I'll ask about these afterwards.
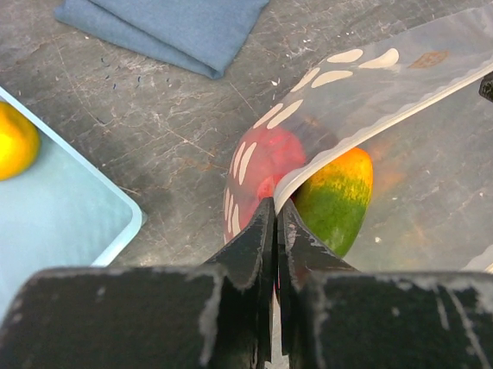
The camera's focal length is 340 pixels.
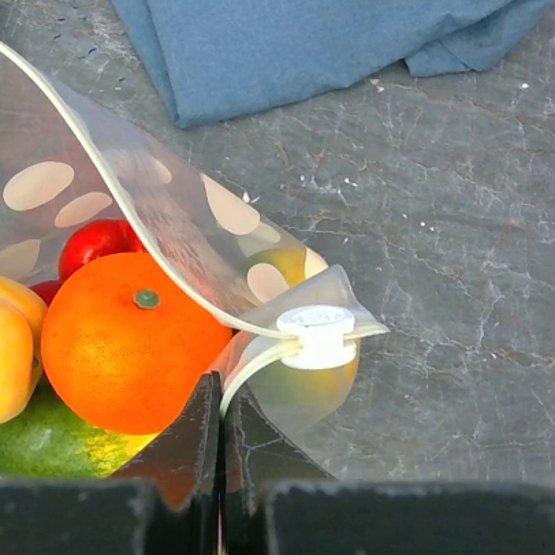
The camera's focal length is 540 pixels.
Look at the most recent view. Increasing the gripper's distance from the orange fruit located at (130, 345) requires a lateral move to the right.
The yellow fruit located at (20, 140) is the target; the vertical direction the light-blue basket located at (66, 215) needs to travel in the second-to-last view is up.
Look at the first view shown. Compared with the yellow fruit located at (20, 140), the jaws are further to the right in the image.
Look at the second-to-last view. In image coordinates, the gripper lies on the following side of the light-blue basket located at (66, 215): right.
